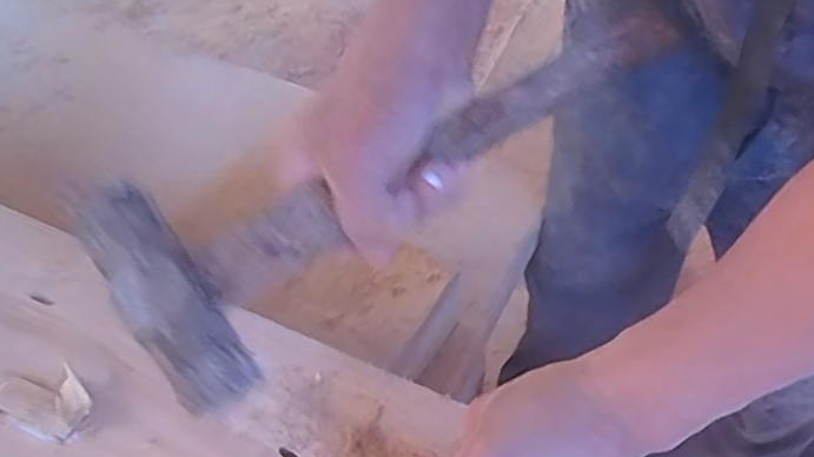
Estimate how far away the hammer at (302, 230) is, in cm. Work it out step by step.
Edge pixels: (78, 234), (677, 37)
Physical size parallel to the image plane ≈ 34.4 cm
Size in pixels = √((677 - 78)² + (234 - 37)²) = 631 px
Focal length ≈ 700 px
Distance from the camera = focal length · physical size / size in pixels = 700 · 34.4 / 631 = 38.2 cm
